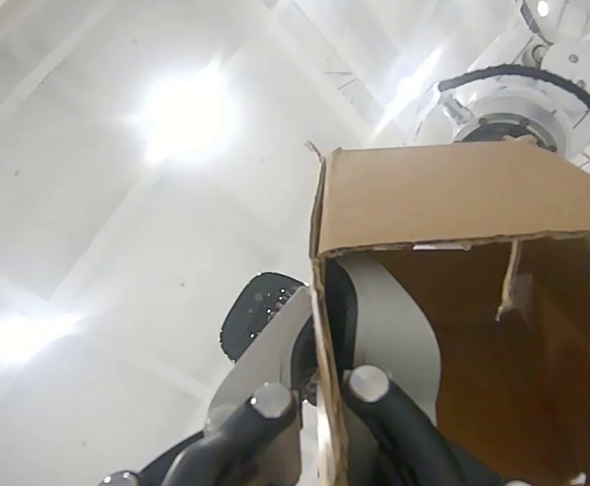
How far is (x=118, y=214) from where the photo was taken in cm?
394.0

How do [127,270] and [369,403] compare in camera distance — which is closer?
[369,403]

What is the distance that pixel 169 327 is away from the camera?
13.050 feet

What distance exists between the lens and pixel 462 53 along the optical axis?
508.2 cm

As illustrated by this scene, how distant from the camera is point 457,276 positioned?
17.2 cm

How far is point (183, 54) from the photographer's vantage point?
13.809 feet

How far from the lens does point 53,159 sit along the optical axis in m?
3.83

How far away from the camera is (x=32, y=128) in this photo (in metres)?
3.80

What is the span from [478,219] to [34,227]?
14.265 feet

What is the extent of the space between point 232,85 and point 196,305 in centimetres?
221.3

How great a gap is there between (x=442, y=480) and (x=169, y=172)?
14.014ft

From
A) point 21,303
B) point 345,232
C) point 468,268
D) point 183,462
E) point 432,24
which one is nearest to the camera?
point 183,462

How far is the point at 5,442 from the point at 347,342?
4.62m

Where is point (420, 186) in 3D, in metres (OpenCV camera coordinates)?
(0.035, -0.016, 0.116)

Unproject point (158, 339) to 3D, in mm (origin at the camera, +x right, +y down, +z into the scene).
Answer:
(-1269, 912, 3943)

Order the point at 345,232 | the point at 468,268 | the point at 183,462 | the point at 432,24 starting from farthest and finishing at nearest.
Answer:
the point at 432,24, the point at 468,268, the point at 345,232, the point at 183,462

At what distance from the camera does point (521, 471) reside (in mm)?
137

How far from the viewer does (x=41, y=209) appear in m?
3.78

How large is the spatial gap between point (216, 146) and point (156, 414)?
2.67 m

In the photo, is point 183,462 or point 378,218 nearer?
point 183,462

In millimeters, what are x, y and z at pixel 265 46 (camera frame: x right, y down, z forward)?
(-269, -2010, 4440)

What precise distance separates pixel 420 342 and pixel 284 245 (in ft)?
14.00

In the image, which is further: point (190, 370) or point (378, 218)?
point (190, 370)
